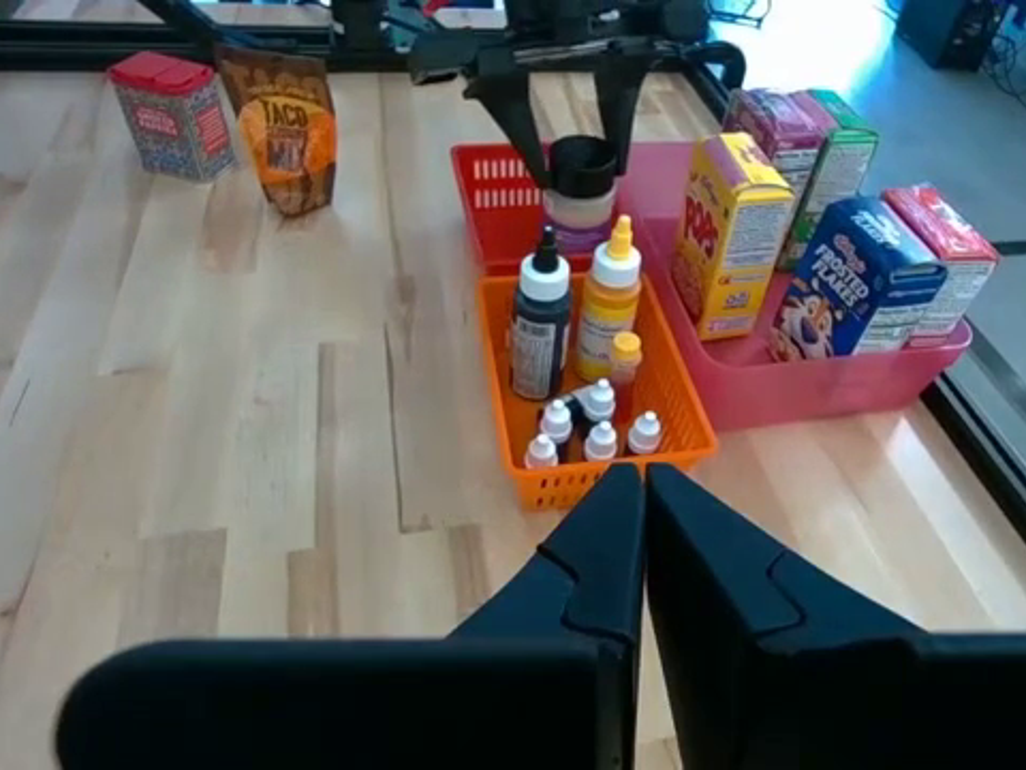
measured depth of the blue carton near 866,281:
39 centimeters
the orange tray near 554,488 depth value:
37 centimeters
the blue carton near 866,281 real width:
8 centimeters
